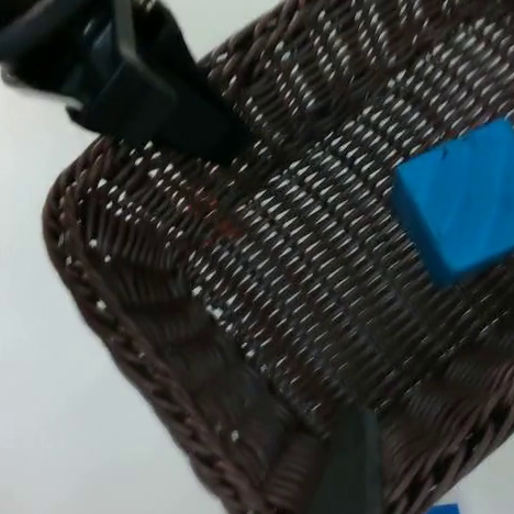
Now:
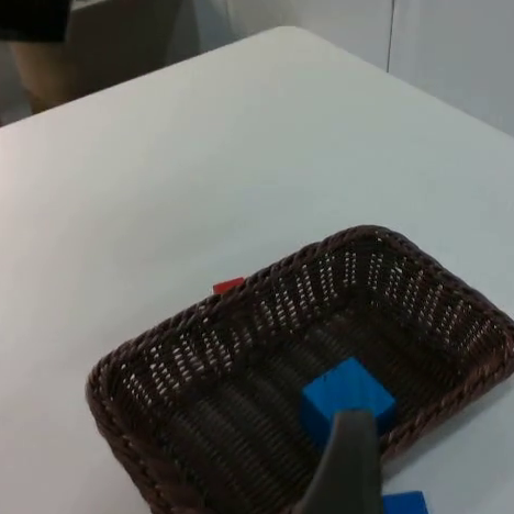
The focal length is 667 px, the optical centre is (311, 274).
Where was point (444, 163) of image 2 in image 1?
out of view
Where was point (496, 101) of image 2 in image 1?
out of view
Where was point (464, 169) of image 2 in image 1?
out of view
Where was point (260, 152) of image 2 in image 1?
out of view
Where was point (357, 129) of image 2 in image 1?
out of view
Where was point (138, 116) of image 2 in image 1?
out of view
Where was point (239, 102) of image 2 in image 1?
out of view
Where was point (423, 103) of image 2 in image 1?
out of view
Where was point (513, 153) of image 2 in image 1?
out of view
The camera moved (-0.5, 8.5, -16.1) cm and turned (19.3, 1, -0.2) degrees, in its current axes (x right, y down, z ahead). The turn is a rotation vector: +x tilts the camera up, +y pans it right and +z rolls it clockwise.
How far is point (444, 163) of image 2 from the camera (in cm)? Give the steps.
In image 1: out of view, so can't triangulate
Depth by eye ≈ 78.9 cm
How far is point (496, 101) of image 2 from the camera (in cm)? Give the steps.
In image 1: out of view, so can't triangulate
Depth by eye ≈ 81.7 cm
